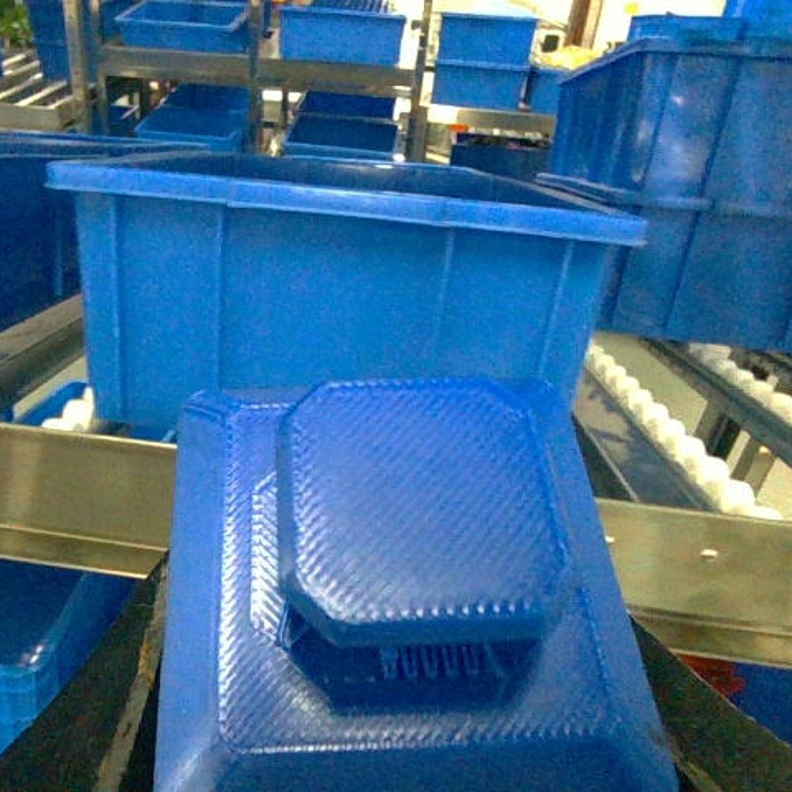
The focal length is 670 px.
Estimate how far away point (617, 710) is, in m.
0.061
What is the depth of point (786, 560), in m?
0.377
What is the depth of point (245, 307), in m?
0.413
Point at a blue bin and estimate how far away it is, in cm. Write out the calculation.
Location: (297, 271)
Edges: (87, 296), (609, 260)
Size in the image = √((609 − 87)² + (296 − 260)²) = 523 px
Physical size ≈ 31.6 cm
Depth = focal length × physical size / size in the image = 670 × 31.6 / 523 = 40.5 cm
